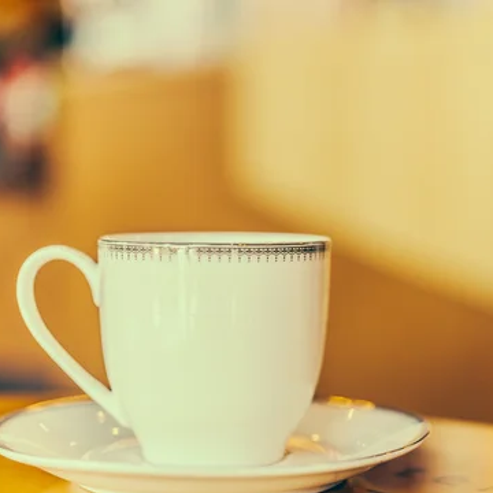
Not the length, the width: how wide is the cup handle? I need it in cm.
roughly 2.5 cm
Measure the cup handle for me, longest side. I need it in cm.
Estimated 6.4 cm.
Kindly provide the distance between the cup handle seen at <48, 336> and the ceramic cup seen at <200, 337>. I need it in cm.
About 6.4 cm.
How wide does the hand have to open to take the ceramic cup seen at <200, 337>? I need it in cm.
About 7.4 cm.
